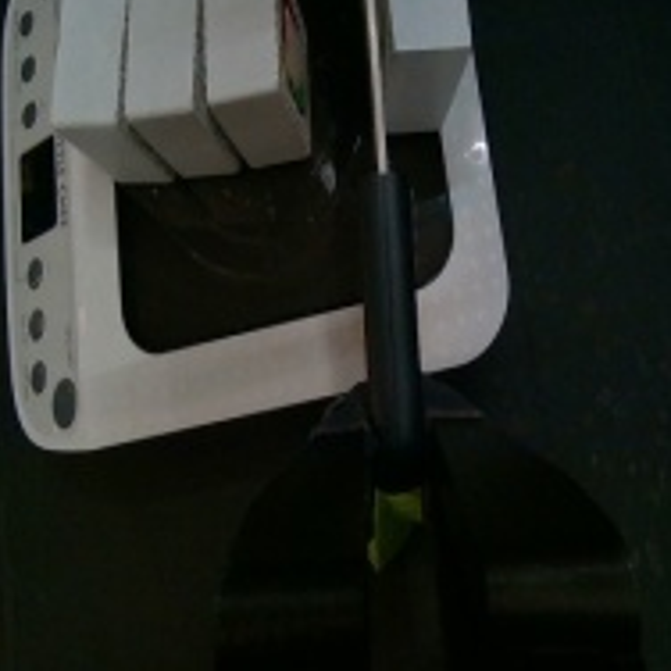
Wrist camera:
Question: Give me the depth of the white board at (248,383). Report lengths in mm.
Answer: I'd estimate 183 millimeters.

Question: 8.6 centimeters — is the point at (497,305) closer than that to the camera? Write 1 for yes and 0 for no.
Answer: 0

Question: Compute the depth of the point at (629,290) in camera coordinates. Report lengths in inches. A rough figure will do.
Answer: That's 7 inches.

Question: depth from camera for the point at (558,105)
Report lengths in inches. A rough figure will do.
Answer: Its depth is about 8 inches.

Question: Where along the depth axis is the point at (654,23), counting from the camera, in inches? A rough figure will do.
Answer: About 8 inches from the camera.

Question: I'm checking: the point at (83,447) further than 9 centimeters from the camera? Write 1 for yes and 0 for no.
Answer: 1

